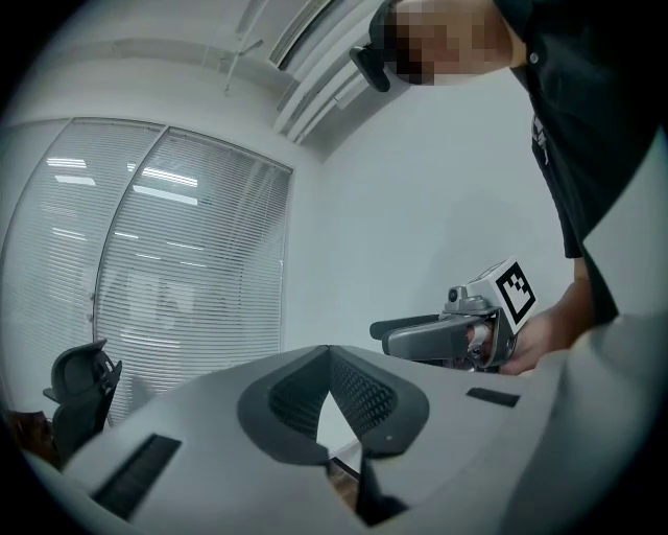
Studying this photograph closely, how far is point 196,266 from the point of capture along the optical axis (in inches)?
27.60

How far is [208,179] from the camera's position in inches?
30.96

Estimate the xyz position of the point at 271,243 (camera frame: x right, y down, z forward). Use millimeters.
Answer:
(-420, -164, 1024)

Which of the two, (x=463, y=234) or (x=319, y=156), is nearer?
(x=463, y=234)

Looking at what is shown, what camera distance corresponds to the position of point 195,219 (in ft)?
2.373

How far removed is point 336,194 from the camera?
119.5 centimetres

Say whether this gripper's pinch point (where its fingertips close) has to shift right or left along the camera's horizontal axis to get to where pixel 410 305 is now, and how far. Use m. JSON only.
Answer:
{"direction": "right", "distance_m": 0.331}

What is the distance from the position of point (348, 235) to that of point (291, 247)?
0.405 metres

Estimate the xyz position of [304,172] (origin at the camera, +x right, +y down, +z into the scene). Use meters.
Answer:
(-0.267, -0.866, 1.294)

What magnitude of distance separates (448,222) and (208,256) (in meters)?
1.214

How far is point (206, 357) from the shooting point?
24.99 inches

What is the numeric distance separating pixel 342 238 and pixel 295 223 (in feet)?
1.281

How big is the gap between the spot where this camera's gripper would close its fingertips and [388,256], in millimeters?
721

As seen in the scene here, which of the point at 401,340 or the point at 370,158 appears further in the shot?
the point at 370,158

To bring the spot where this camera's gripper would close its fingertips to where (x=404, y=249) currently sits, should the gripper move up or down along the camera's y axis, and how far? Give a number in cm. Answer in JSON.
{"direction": "up", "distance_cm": 14.3}

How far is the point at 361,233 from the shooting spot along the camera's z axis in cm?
93.2

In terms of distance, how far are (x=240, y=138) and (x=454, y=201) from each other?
4.992ft

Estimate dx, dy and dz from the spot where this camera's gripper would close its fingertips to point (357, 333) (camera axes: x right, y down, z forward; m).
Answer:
(0.124, 0.310, 0.714)

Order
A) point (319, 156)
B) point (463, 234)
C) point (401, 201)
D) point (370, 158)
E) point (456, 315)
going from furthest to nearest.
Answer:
1. point (319, 156)
2. point (370, 158)
3. point (401, 201)
4. point (463, 234)
5. point (456, 315)

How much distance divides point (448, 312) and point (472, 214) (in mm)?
582

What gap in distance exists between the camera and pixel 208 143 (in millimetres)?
784

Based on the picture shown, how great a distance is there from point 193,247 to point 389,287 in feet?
3.516

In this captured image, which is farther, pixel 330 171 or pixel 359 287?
pixel 330 171

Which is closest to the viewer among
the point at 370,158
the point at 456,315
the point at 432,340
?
the point at 432,340

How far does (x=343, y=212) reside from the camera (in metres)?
1.089

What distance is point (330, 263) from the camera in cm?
109.5

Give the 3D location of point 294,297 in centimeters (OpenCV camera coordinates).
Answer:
(-26.0, 19.7, 103.0)
